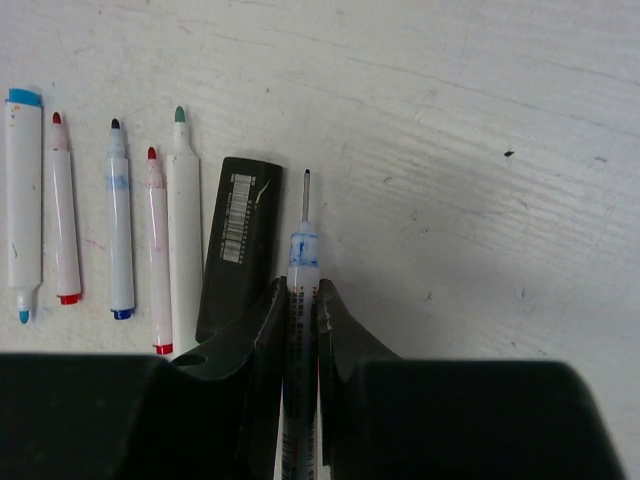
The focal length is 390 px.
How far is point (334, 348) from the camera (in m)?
0.08
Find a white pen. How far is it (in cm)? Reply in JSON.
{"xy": [121, 259], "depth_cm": 17.1}
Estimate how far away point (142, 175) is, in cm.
17.0
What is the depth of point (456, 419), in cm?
3.1
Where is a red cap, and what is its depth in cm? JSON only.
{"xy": [65, 299], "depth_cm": 18.1}
